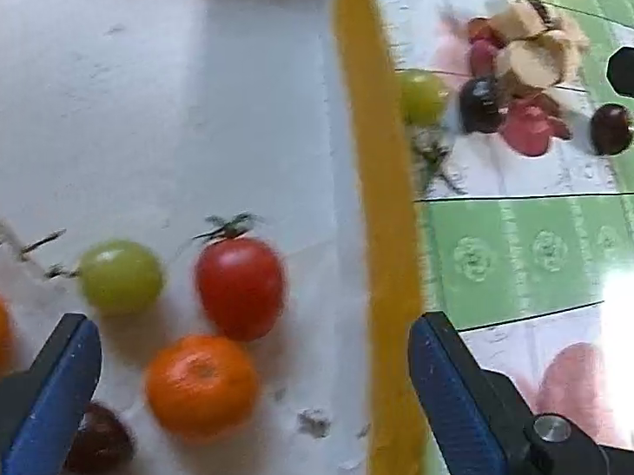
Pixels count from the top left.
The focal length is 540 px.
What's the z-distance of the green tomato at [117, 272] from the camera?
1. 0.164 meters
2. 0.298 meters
1.
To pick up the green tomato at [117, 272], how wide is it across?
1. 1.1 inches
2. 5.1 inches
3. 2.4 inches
1.
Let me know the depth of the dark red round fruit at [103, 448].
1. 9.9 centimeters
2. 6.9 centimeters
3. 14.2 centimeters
3.
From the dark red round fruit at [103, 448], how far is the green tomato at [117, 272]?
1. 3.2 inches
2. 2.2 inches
2.
